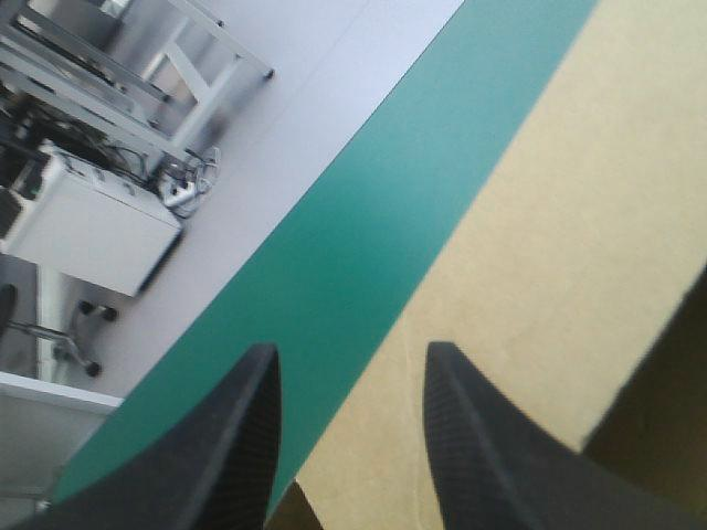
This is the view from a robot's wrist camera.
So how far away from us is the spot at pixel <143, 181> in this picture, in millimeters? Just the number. 2021
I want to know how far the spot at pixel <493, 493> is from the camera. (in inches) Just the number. 2.7
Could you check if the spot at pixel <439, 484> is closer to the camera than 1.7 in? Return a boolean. False
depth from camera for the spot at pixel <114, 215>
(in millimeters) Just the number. 1639
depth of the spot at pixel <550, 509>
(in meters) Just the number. 0.061
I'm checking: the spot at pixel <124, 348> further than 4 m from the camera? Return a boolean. False
